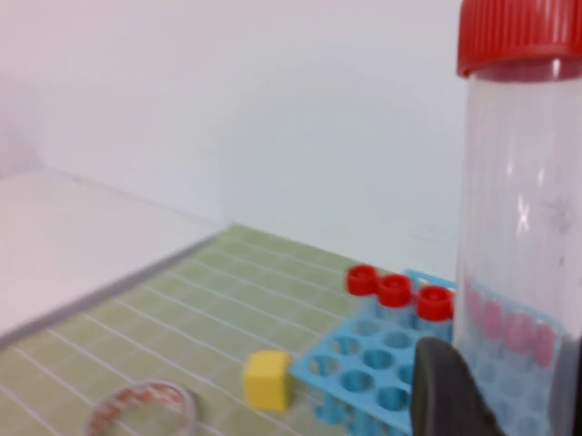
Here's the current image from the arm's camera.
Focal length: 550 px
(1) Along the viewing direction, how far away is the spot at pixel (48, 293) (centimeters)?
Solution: 62 centimeters
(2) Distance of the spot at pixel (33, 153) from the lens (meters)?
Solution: 0.97 meters
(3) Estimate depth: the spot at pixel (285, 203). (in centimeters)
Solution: 64 centimeters
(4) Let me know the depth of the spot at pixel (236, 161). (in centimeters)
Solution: 66 centimeters
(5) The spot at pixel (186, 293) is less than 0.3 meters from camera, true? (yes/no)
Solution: no
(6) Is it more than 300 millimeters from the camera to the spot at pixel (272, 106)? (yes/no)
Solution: yes
